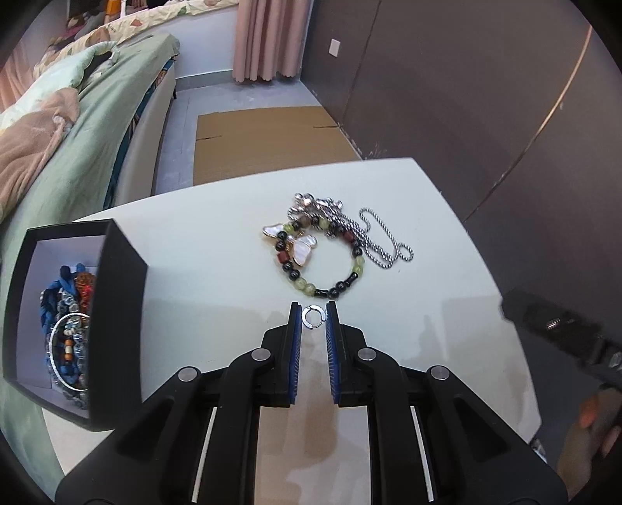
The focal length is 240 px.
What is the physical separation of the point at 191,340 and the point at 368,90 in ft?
3.305

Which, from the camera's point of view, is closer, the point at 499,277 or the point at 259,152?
the point at 499,277

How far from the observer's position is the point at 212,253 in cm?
16.7

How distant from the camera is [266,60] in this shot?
1084 millimetres

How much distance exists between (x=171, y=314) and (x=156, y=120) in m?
0.889

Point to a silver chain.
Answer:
(385, 241)

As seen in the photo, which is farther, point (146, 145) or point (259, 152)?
point (259, 152)

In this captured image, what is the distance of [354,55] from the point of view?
0.781m

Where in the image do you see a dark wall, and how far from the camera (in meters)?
(467, 97), 0.428 meters

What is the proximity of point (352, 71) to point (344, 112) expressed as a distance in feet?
0.714

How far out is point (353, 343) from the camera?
0.085 meters

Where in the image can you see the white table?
(218,249)

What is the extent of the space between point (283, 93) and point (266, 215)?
1387 millimetres

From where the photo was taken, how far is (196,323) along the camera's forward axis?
0.140 meters

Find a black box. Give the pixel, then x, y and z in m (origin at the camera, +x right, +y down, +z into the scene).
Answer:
(117, 319), at (-0.110, 0.040, 0.098)

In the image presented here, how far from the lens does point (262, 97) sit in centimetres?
116.3

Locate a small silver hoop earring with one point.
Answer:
(313, 317)

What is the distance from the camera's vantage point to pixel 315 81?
1.176 m

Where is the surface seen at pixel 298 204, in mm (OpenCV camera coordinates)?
(-11, -37, 196)

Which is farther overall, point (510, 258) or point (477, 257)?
point (510, 258)

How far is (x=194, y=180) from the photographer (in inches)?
30.57

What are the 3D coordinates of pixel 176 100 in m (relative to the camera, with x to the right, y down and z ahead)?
(-0.823, -0.907, 1.080)
